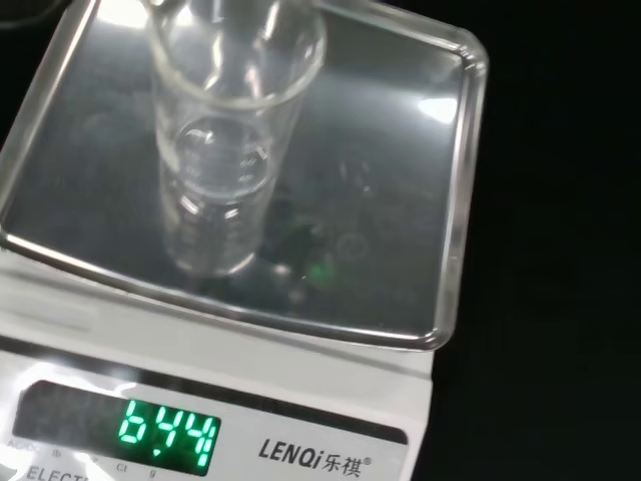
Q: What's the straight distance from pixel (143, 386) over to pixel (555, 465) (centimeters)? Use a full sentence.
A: As the crow flies, pixel (143, 386) to pixel (555, 465) is 21.0 cm.
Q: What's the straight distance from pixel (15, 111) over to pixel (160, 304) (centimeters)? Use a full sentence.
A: As the crow flies, pixel (15, 111) to pixel (160, 304) is 15.1 cm.
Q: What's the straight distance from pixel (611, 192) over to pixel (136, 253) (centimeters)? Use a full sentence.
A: As the crow flies, pixel (611, 192) to pixel (136, 253) is 29.0 cm.
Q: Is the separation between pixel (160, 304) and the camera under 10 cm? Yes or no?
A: No.
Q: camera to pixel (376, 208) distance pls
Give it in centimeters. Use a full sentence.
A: In camera coordinates, pixel (376, 208) has a depth of 26.7 cm.
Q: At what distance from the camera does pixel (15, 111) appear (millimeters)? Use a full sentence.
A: The camera sees pixel (15, 111) at a depth of 314 mm.
